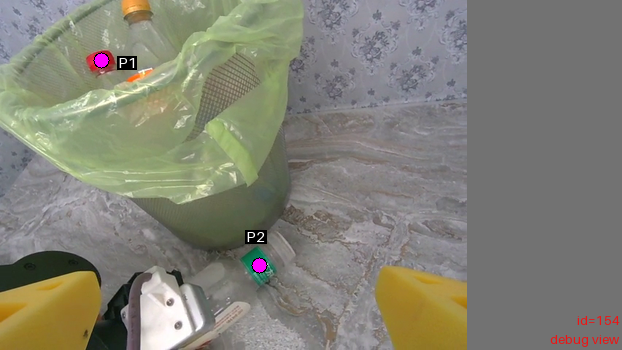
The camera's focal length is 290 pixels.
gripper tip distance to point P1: 341mm
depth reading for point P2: 324mm
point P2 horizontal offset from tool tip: 28mm to the right
